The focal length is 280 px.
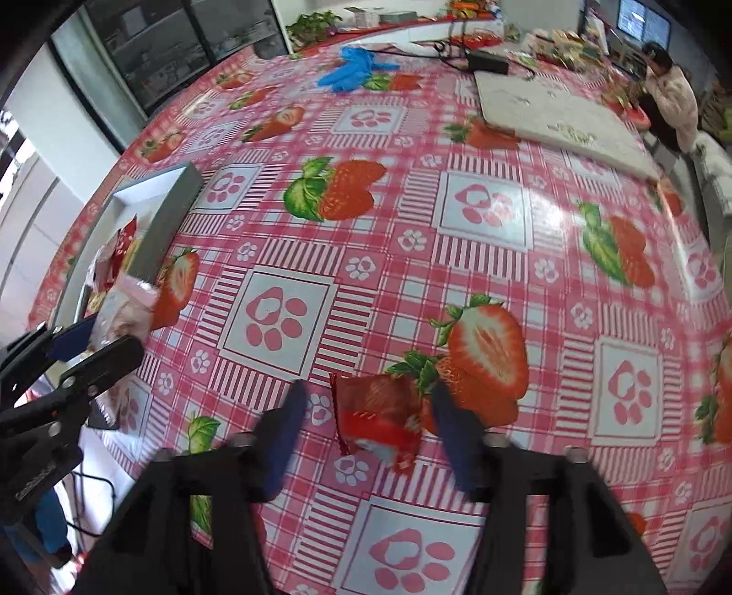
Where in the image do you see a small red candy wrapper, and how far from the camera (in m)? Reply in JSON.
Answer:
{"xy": [380, 417], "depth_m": 0.144}

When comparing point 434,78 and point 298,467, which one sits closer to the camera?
point 298,467

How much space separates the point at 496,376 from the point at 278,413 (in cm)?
11.7

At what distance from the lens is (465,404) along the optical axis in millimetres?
144

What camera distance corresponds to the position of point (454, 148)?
22.1 cm

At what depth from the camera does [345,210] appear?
207 millimetres

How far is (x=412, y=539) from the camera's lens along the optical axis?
0.116 meters

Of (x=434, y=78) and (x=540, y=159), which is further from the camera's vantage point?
(x=434, y=78)

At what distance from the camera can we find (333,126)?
26.2 cm

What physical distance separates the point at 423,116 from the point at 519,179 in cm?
13.2

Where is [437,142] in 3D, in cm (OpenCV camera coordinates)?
(6.5, -16.2, 22.7)

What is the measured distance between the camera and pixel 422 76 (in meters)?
0.298

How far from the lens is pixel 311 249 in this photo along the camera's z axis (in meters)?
0.197

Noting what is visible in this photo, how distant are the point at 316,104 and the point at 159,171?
219mm

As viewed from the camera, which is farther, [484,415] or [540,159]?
[540,159]

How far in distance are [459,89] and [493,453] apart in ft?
1.311

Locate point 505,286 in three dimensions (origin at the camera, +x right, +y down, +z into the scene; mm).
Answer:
(87, -17, 165)

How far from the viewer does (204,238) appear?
22.3cm
